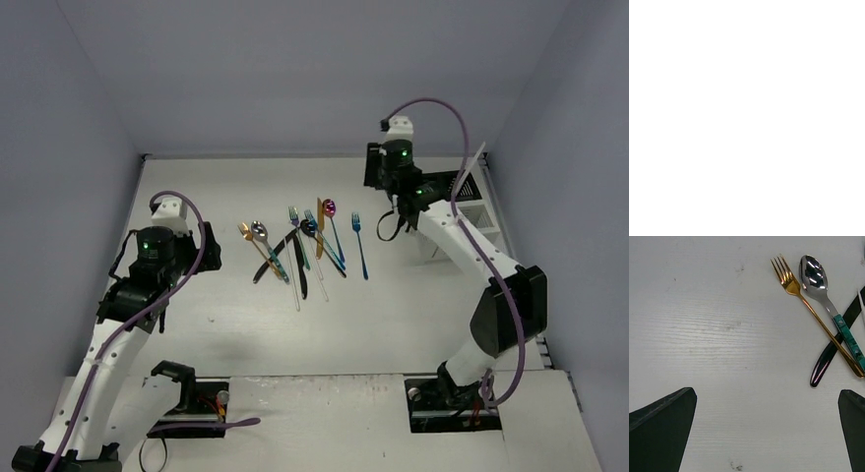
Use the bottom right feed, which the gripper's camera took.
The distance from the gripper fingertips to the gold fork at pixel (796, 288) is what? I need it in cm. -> 26.9cm
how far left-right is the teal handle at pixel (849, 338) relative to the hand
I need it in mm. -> Right by 106mm
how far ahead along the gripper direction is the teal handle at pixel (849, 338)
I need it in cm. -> 18.3cm
